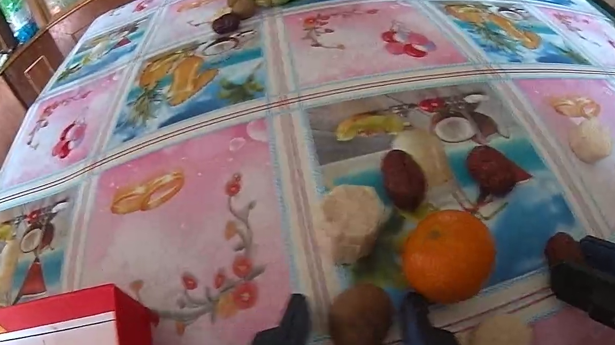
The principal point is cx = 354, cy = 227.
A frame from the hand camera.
Measured from the camera, what are the coordinates of the pale fruit chunk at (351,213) along x right, y down, z forward? Please use m.
(0.000, -0.003, 0.114)
